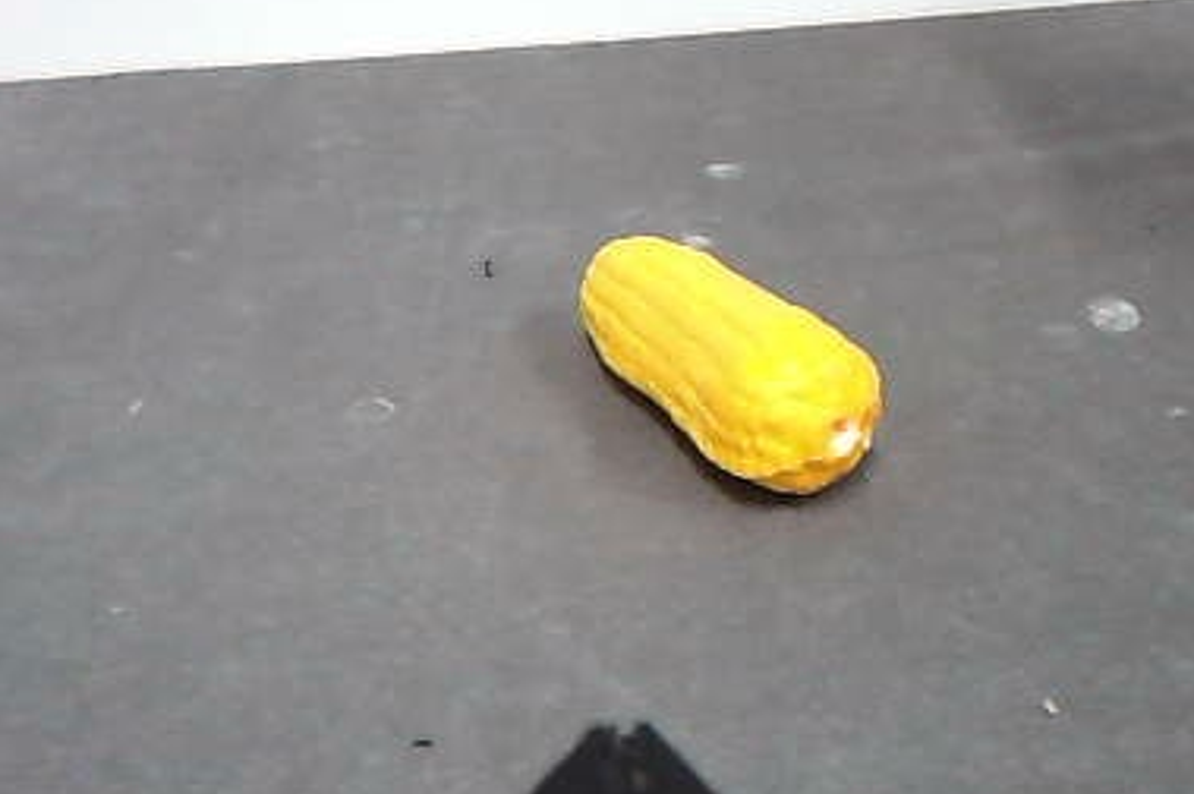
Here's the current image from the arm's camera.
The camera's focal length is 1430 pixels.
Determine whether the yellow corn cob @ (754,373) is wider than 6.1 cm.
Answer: No.
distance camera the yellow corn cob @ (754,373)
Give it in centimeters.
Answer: 36.1 cm.
